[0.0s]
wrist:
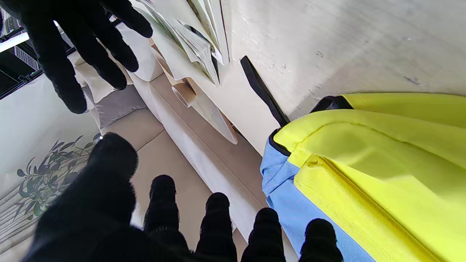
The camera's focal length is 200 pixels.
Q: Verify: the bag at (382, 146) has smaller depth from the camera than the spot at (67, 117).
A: Yes.
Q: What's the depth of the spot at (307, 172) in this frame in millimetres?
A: 202 millimeters.
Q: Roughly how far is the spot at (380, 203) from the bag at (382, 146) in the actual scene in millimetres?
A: 113 millimeters.
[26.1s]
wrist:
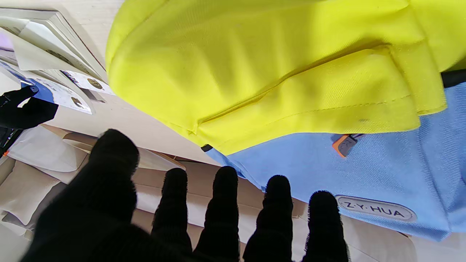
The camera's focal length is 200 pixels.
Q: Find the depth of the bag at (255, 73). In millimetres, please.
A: 165 millimeters.
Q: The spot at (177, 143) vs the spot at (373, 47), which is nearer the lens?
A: The spot at (373, 47).
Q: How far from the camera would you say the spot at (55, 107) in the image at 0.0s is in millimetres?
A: 768 millimeters.
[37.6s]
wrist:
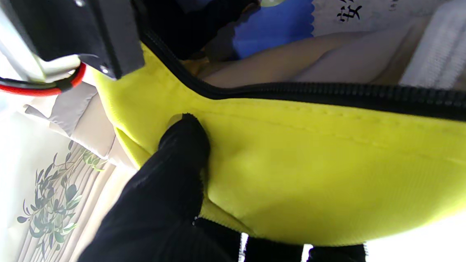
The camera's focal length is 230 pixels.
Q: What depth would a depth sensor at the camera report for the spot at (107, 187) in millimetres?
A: 623 millimeters.
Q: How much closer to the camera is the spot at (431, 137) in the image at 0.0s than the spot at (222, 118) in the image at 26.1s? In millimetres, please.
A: 148 millimeters.
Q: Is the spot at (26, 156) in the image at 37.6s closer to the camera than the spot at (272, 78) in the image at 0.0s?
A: No.
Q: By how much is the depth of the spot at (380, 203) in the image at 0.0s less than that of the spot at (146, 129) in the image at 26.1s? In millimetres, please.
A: 337 millimeters.
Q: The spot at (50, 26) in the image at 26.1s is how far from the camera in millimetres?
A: 262 millimeters.
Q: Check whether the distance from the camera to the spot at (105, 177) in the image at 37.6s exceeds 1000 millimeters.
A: No.
